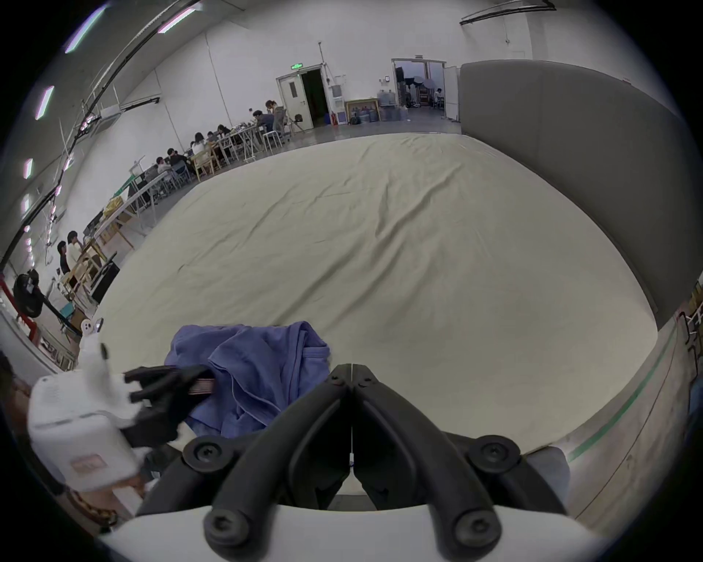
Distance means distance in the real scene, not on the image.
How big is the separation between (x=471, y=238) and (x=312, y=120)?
7.666 m

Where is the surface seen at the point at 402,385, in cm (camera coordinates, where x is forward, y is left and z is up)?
(21.2, -5.8, -11.8)

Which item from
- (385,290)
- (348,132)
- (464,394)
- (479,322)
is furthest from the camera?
(348,132)

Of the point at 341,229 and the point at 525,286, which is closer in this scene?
the point at 525,286

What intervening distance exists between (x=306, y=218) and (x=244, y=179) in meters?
0.684

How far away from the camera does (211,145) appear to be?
3693 millimetres

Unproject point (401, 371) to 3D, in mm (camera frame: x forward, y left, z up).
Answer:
(223, -58, -105)

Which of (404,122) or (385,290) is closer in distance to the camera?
(385,290)

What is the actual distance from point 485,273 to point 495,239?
10.6cm

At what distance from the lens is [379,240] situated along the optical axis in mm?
376

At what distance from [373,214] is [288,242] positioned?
191 millimetres

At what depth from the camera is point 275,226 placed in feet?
1.554

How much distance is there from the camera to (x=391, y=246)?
36.2cm

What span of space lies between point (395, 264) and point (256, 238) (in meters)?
0.330

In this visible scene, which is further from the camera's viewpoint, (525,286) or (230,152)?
(230,152)

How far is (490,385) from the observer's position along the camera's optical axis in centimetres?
18.9

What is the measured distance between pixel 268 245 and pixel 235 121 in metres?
8.060

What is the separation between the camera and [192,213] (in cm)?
74.5

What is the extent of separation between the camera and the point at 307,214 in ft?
1.587

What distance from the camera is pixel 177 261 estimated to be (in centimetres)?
47.8

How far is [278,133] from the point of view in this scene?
4.074m

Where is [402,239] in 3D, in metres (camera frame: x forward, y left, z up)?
(0.371, -0.094, 0.078)

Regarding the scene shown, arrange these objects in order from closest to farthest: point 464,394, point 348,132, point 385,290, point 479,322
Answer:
point 464,394
point 479,322
point 385,290
point 348,132
